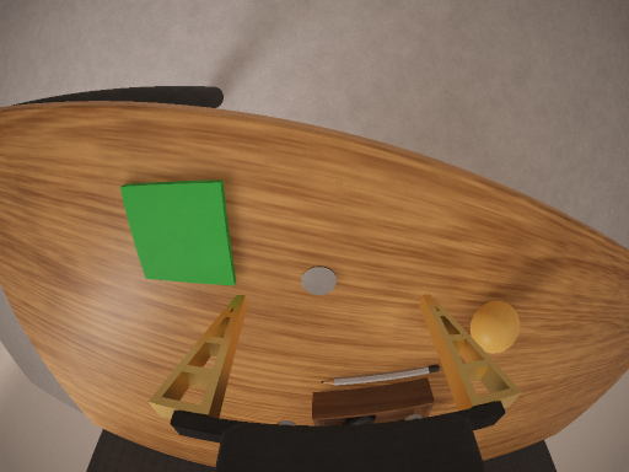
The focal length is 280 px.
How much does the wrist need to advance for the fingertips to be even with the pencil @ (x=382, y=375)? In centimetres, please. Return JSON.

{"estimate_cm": 4.9}

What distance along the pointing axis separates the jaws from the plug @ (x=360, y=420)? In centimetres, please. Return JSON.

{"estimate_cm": 3.7}

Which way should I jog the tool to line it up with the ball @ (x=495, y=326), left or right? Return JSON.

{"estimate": "right"}

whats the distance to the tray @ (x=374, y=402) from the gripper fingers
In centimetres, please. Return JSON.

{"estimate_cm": 17.6}

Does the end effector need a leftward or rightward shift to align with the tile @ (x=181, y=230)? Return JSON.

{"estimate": "left"}

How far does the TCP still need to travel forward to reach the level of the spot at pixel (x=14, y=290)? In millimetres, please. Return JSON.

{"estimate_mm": 51}

